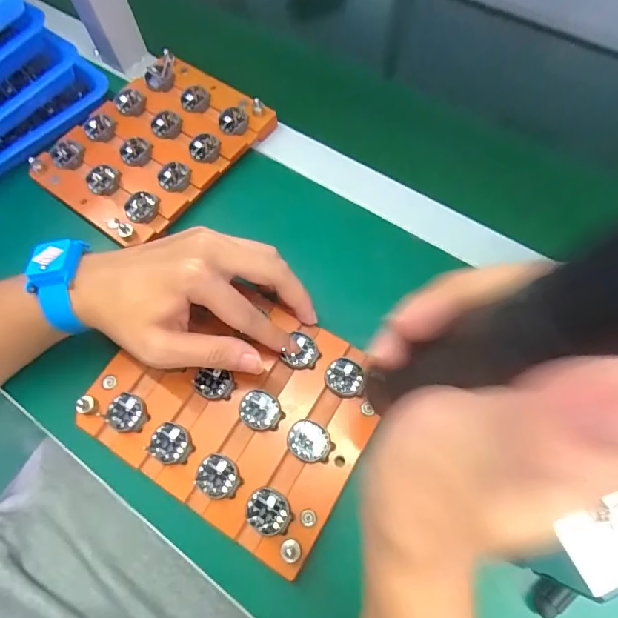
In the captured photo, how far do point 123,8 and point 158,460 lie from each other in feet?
1.65

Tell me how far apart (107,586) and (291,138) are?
43.2 centimetres

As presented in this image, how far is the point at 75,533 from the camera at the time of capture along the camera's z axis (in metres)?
0.36

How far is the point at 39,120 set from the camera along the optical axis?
1.368 feet

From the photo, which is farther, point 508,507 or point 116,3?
point 116,3

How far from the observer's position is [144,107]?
422mm

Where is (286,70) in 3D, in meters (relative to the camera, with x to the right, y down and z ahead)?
(-0.065, -0.685, 1.211)

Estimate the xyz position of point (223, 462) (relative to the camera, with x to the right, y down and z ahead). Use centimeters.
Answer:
(-5.7, 10.2, 27.9)

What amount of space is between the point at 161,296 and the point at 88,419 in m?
0.12

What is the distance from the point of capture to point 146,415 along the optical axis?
29.6 cm

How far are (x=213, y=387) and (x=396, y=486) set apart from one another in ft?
0.66

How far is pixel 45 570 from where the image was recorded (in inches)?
14.04

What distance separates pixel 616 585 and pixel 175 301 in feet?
0.85

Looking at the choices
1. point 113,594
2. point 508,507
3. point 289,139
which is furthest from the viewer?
point 289,139

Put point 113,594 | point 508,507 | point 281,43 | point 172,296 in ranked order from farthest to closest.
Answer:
point 281,43 → point 113,594 → point 172,296 → point 508,507

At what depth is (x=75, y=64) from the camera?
1.391 feet

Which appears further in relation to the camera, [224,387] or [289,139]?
[289,139]

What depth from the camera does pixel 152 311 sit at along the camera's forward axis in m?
0.25

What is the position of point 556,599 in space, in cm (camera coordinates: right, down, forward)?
(14.4, 17.0, 24.7)

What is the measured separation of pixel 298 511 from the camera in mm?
267

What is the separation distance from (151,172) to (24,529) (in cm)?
33.6

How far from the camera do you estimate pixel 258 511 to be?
26.7cm

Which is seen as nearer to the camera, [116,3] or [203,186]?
[203,186]
